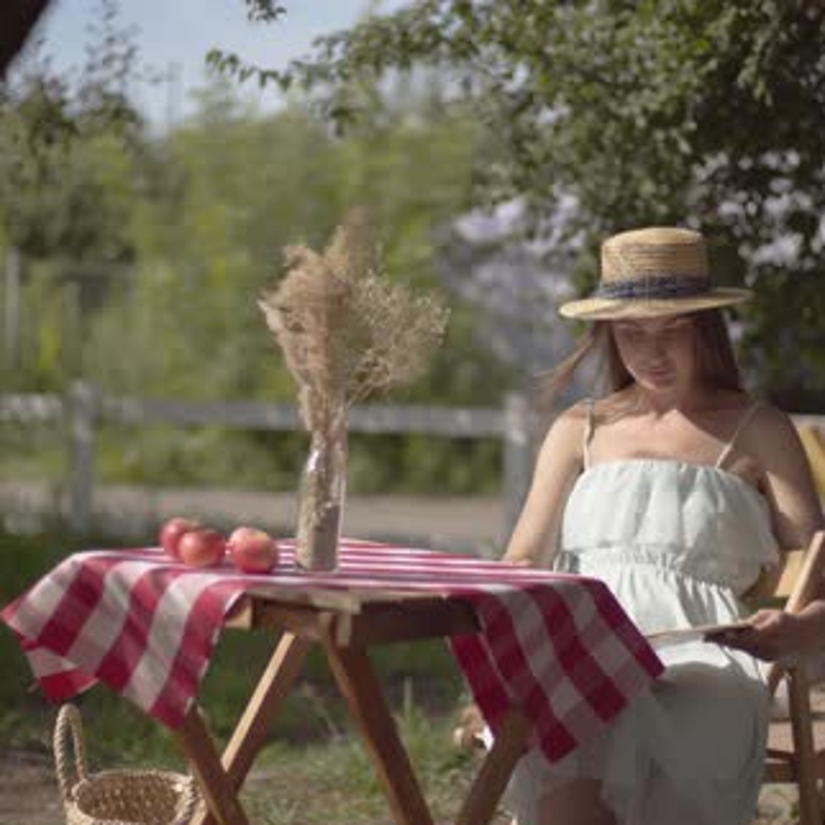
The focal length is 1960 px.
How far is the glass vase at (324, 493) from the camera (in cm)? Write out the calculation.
Edges: (335, 419), (321, 572)
Physical size ≈ 28.2 cm
Apparent size = sqrt((335 - 321)^2 + (572 - 419)^2) = 154 px
Distance = focal length * physical size / apparent size = 1960 * 28.2 / 154 = 358.9 cm
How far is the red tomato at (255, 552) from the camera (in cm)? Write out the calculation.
Edges: (226, 550), (278, 550)
Physical size ≈ 9.1 cm
Apparent size = 278 - 226 = 52 px
Distance = focal length * physical size / apparent size = 1960 * 9.1 / 52 = 343.0 cm
